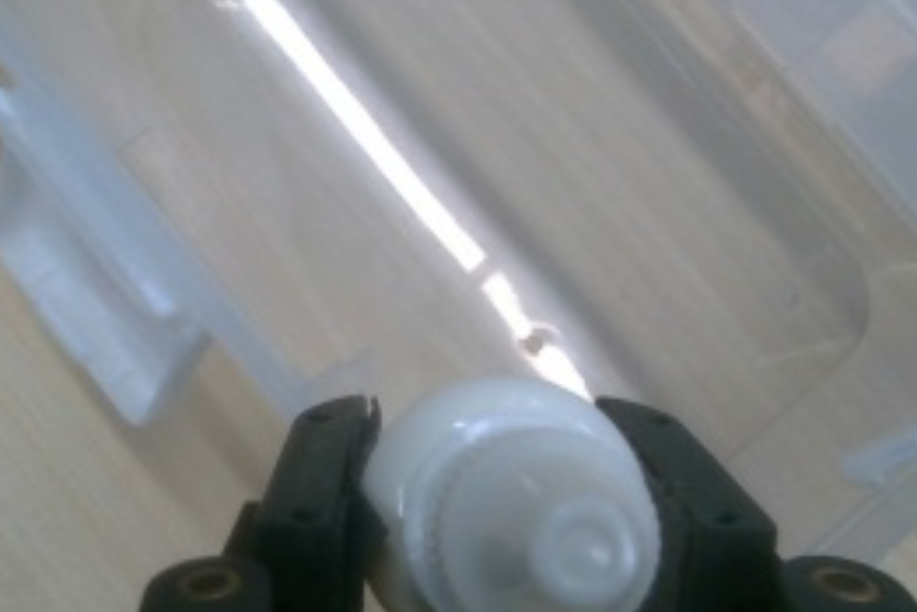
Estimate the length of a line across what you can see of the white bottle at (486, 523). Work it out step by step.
True span ≈ 2.6 cm
Opposite edges: (389, 531), (651, 512)
Span in the image = √((651 - 389)² + (531 - 512)²) = 263 px
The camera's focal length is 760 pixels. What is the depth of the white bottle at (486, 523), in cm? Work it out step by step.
Distance = focal length · true span / span in the image = 760 · 2.6 / 263 = 7.5 cm
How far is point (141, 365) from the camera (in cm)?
19.4
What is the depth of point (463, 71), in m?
0.263
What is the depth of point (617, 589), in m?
0.071
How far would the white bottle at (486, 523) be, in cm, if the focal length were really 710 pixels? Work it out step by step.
Distance = focal length · true span / span in the image = 710 · 2.6 / 263 = 7.0 cm
